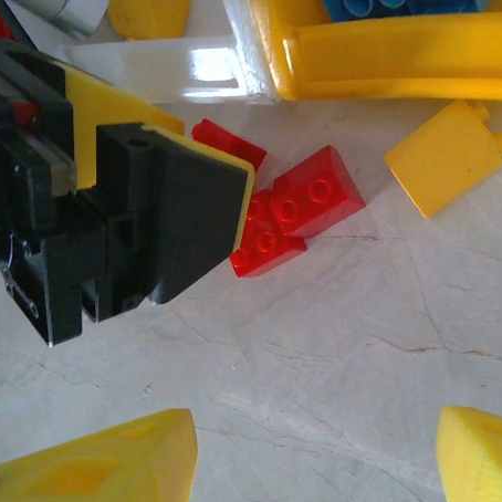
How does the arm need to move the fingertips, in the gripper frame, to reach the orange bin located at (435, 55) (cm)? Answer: 4.3 cm right / 7.2 cm up / 10.2 cm forward
